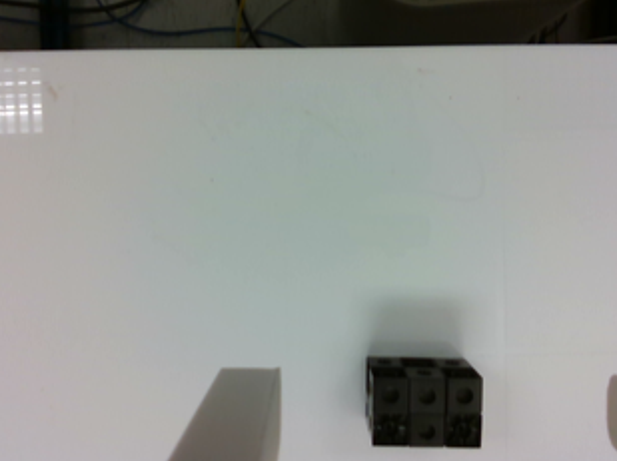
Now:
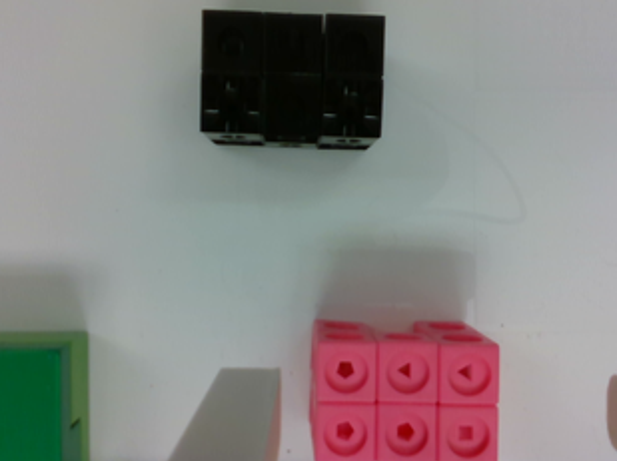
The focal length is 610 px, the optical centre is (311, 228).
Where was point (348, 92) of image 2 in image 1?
[460, 421]
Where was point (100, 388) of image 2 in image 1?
out of view
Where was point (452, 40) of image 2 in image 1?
[518, 352]
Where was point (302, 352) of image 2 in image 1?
out of view
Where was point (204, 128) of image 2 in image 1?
[374, 443]
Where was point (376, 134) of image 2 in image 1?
[477, 445]
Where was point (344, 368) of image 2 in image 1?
out of view
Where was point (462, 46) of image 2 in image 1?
[525, 356]
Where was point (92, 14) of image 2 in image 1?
[289, 342]
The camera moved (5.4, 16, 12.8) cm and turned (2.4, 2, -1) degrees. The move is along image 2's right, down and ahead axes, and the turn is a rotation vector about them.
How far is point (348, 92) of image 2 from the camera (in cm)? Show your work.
Match in image 1: (460, 421)
Lens distortion: small
Corrected for the turn = (460, 421) rotated by (-2.4, -2, 1) degrees = (436, 450)
Parallax in y = 450 - 92 = 358 px
Pixels from centre = 450 - 228 = 222 px
Depth = (focal length × move down - pixels from centre × move ahead) / parallax = (610 × 16 - 222 × 12.8) / 358 = (9760 - 2841.6) / 358 = 6918.4 / 358 = 19.3 cm
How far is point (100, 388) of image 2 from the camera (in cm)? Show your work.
Match in image 1: out of view, so can't triangulate
Estimated depth ≈ 23.2 cm
